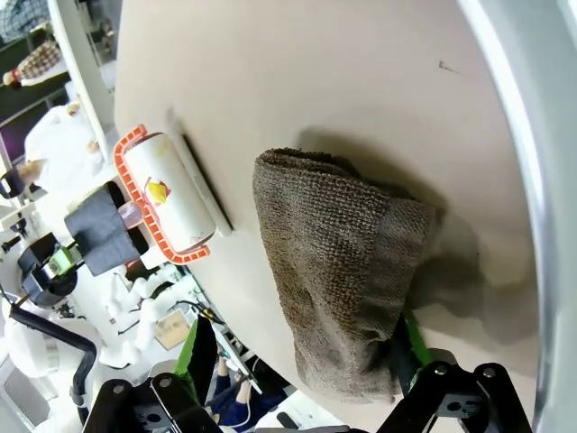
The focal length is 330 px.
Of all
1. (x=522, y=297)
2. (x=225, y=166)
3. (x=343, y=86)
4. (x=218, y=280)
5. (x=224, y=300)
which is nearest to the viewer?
(x=522, y=297)

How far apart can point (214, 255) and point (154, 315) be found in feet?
5.896

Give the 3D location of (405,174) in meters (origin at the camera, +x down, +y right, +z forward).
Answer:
(-0.017, 0.042, 0.111)

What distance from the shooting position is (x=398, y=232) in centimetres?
10.0

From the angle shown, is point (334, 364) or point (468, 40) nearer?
point (468, 40)

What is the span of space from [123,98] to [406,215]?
51.2cm

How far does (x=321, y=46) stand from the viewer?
10.8cm

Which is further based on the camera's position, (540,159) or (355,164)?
(355,164)

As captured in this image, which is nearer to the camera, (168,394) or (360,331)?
(168,394)

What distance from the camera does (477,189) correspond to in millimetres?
89

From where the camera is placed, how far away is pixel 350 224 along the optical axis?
0.329ft

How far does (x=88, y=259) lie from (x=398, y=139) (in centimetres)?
36.6

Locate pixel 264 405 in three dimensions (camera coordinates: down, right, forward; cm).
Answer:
(140.0, -18.0, 226.9)

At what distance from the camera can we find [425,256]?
0.401 ft

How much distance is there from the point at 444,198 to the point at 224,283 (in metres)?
0.438

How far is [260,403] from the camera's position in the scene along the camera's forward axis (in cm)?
227.9

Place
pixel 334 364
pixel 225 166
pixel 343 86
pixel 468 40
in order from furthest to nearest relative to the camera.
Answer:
pixel 225 166, pixel 334 364, pixel 343 86, pixel 468 40

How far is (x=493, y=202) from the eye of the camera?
86 mm

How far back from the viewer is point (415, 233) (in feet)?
0.332

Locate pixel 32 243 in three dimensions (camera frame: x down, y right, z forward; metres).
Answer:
(0.028, -0.362, 0.367)

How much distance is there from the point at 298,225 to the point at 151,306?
2.138 m

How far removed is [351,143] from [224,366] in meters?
2.826

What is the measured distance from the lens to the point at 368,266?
103mm
